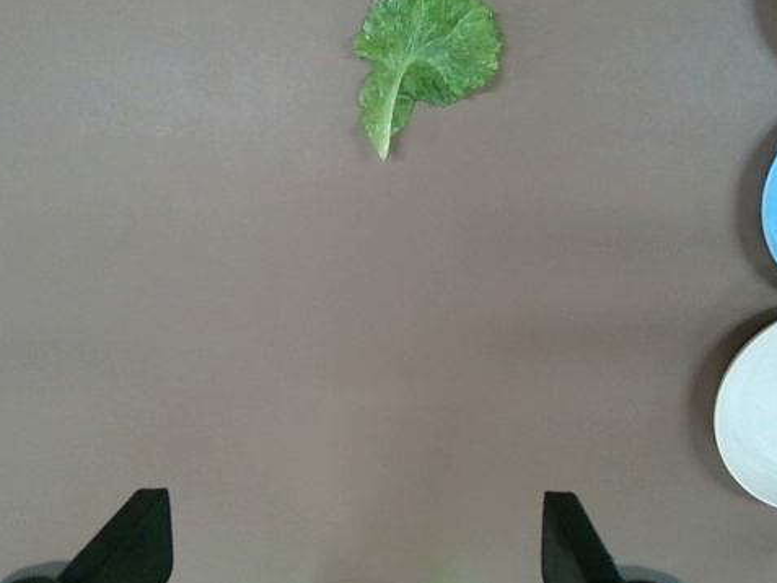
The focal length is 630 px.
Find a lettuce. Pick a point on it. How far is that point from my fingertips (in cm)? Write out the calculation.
Where the fingertips would meet: at (356, 527), depth ≈ 16.4 cm
Lettuce: at (429, 38), depth ≈ 57.4 cm
Ahead = object depth - fingertip depth = 57.4 - 16.4 = 41.0 cm
Right of the fingertips ≈ 4.1 cm
Down from the fingertips ≈ -29.1 cm
Straight-line distance = sqrt(ahead^2 + right^2 + down^2) = sqrt(41.0^2 + 4.1^2 + (-29.1)^2) = 50.4 cm
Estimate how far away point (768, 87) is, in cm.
58.3
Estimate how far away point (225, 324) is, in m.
0.656
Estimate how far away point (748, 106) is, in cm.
58.7
